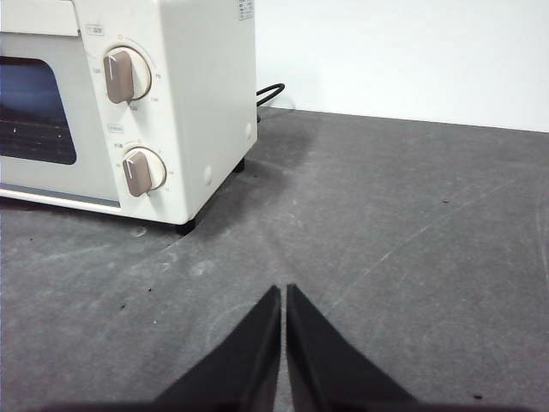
the surface at (429,384) observed depth - 23.8 centimeters
the surface at (306,89) camera depth - 69.1 centimeters
the surface at (171,372) vs the surface at (276,336) farther - The surface at (171,372)
